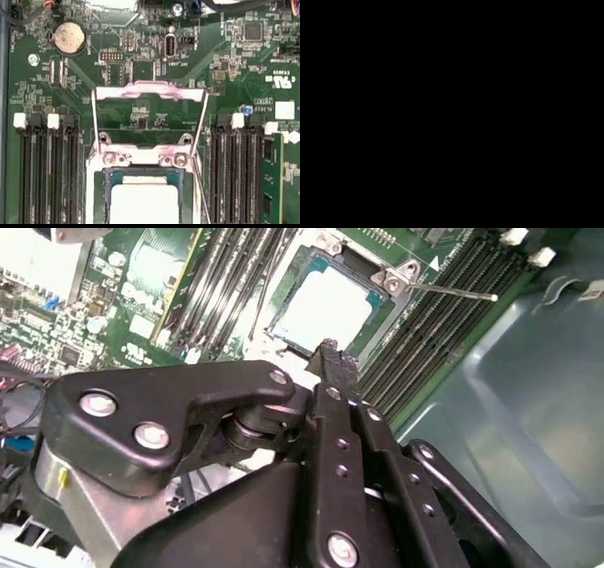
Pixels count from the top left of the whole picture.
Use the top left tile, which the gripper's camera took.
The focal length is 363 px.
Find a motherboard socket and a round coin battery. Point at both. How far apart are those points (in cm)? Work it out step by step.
Motherboard socket: pixel (97, 195), depth ≈ 23.6 cm
Round coin battery: pixel (68, 36), depth ≈ 23.4 cm
Offset in the image plane ≈ 10.5 cm
Depth offset = 23.6 - 23.4 = 0.2 cm
Total distance = √(offset in the image plane² + depth offset²) = √(10.5² + 0.2²) = 10.5 cm
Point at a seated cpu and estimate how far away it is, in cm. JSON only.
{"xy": [145, 215], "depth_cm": 23.0}
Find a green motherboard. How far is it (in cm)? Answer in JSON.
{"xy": [123, 58], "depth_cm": 24.1}
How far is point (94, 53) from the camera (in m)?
0.240
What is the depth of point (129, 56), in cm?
24.1
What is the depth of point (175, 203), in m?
0.231
